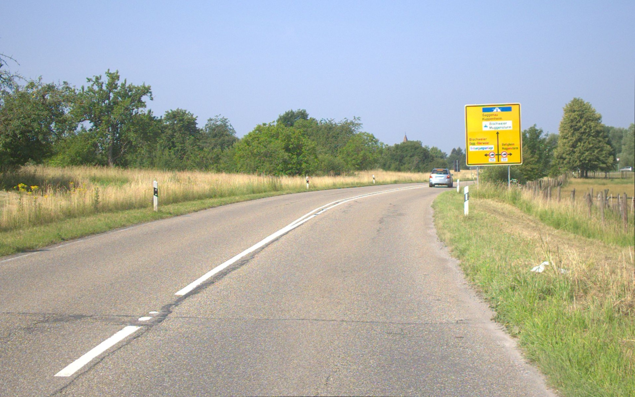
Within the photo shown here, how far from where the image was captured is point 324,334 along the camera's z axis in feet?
35.6

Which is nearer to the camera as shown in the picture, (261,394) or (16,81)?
(261,394)

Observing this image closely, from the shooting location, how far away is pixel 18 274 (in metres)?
16.6

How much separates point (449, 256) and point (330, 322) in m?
9.51

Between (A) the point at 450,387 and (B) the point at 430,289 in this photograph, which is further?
(B) the point at 430,289

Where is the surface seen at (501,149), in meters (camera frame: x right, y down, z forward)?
(10.42, -2.52, 63.58)

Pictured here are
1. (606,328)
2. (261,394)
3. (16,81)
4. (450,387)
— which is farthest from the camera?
(16,81)

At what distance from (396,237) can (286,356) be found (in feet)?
57.5

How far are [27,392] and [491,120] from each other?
188ft

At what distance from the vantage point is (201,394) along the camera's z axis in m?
7.95

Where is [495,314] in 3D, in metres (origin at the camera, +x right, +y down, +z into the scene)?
(2.05, 1.35, 12.90)

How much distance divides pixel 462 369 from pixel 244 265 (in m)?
9.79

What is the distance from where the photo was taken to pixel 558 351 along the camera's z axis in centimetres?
927

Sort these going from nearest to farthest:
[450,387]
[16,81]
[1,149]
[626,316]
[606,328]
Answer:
[450,387] < [606,328] < [626,316] < [1,149] < [16,81]

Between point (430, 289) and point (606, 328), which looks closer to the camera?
point (606, 328)

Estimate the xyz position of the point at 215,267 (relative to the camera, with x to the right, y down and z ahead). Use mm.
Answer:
(-1564, 1141, 17768)

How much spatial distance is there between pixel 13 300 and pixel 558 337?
6643 millimetres

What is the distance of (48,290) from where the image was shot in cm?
1426

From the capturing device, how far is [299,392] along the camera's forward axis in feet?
26.5

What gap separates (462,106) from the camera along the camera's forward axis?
63825 mm

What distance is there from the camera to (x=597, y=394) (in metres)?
7.52

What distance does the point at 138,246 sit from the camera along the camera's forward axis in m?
22.0

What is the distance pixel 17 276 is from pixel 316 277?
4.35 meters
